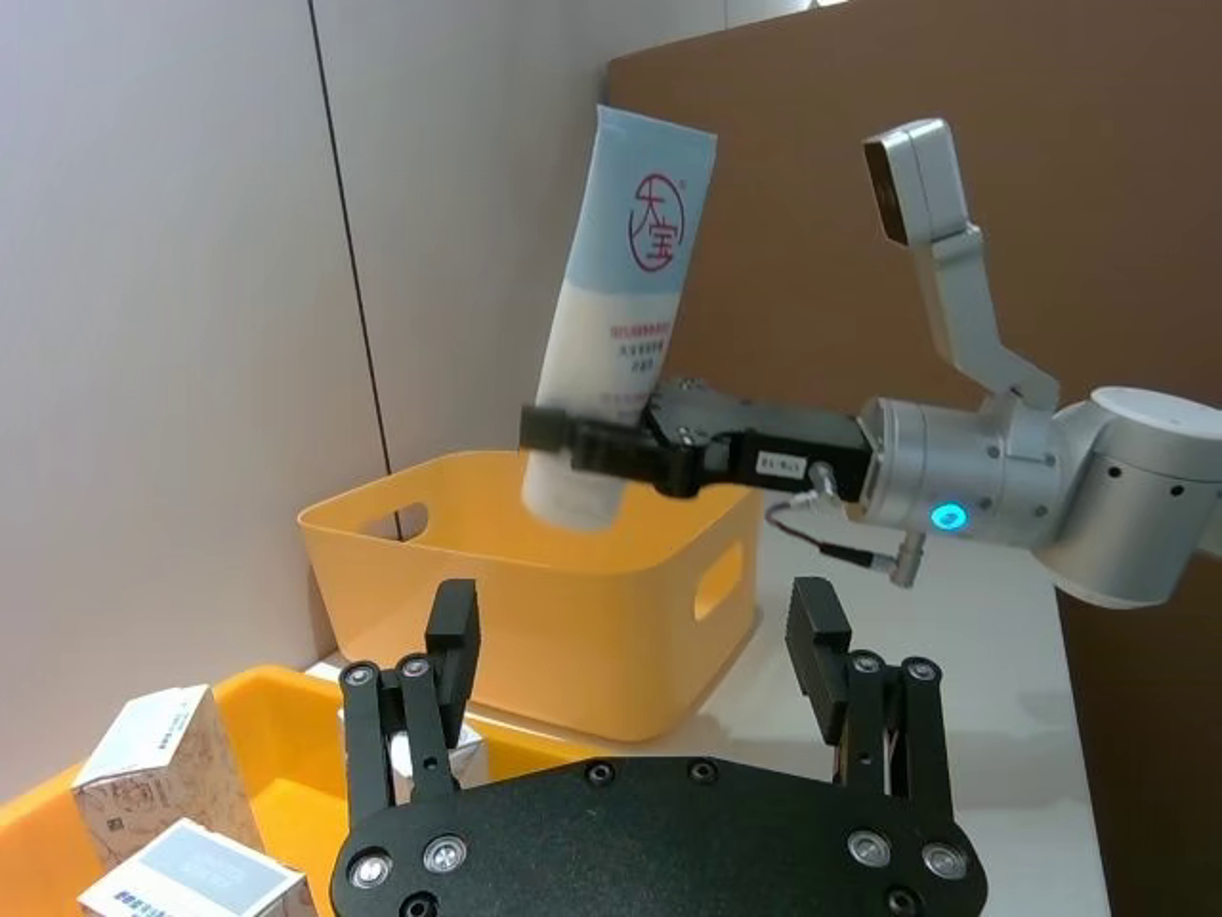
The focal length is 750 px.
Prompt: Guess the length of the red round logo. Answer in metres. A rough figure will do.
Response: 0.04

